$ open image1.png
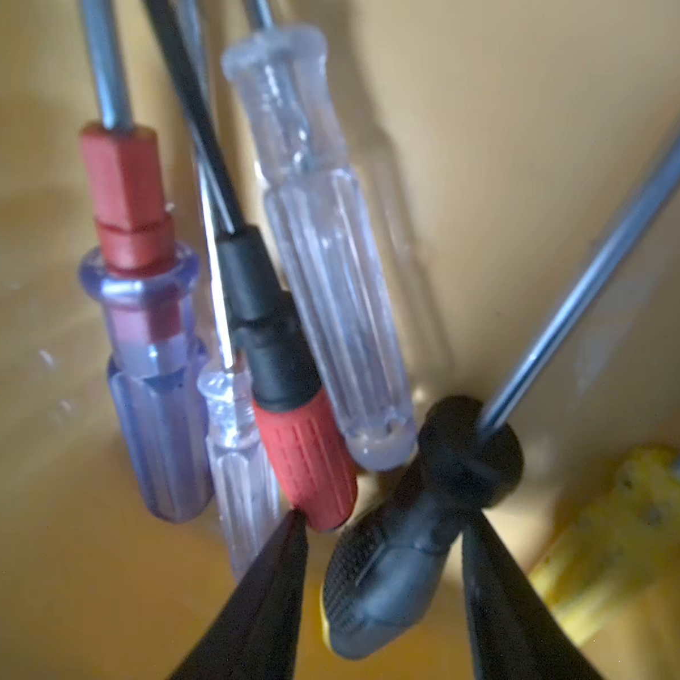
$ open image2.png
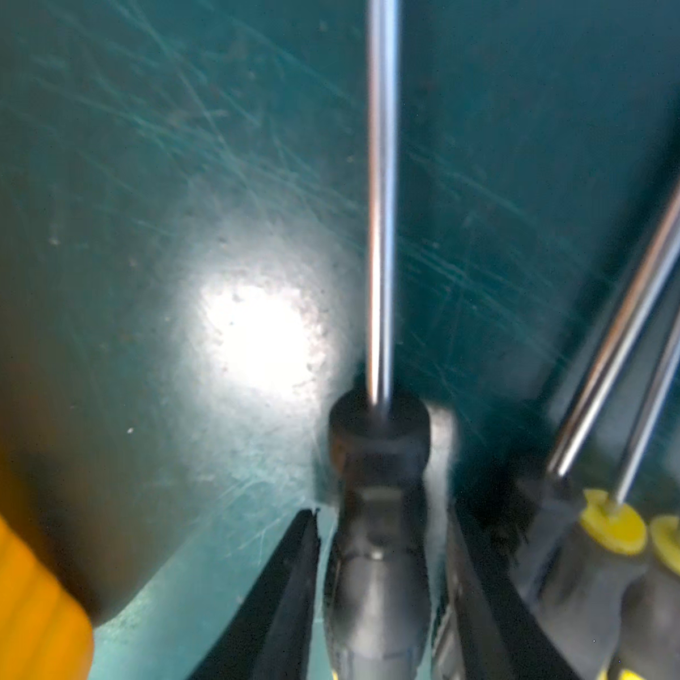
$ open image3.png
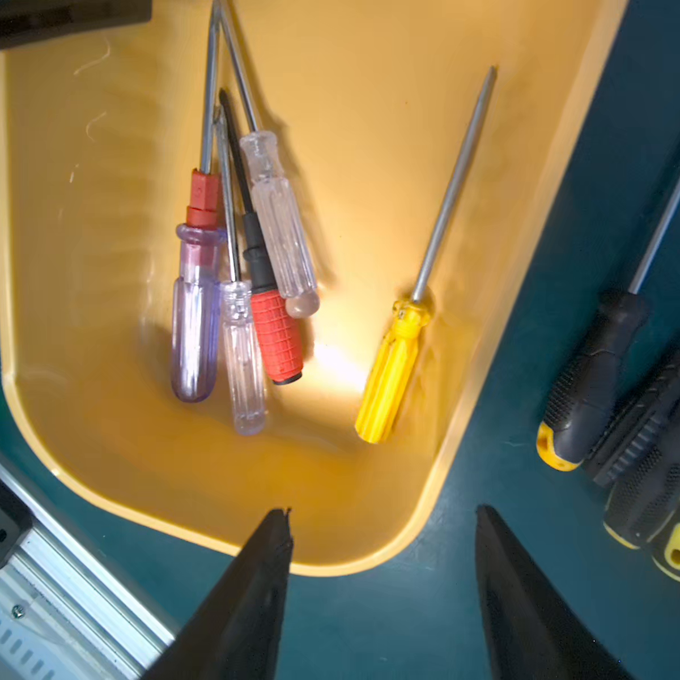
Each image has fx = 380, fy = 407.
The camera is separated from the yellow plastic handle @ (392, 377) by 18.4 centimetres.
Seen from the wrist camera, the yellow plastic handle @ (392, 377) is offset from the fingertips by 0.9 centimetres right.
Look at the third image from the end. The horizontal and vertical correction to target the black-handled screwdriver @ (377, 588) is 0.1 centimetres right and 0.5 centimetres down.
